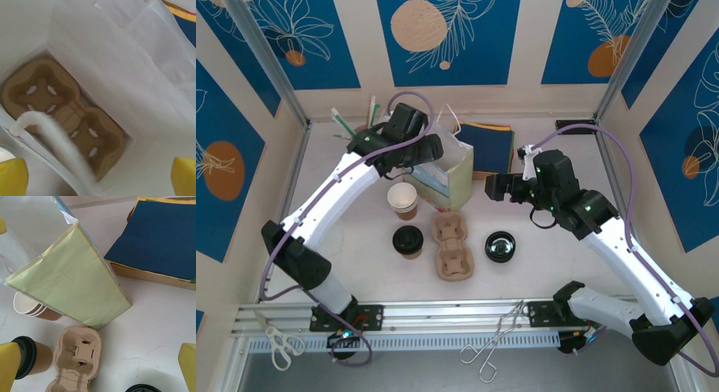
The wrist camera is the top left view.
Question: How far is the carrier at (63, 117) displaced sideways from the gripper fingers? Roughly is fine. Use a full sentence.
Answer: To be in line with the carrier at (63, 117), the fingertips should slide 0.06 metres to the left.

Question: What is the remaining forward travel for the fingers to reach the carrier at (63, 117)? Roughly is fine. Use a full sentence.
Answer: To be level with the carrier at (63, 117), the gripper must still advance 0.20 metres.

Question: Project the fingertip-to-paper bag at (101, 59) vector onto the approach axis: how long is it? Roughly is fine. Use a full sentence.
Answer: Along the tool axis, the paper bag at (101, 59) sits beyond the tool tip by 0.17 metres.

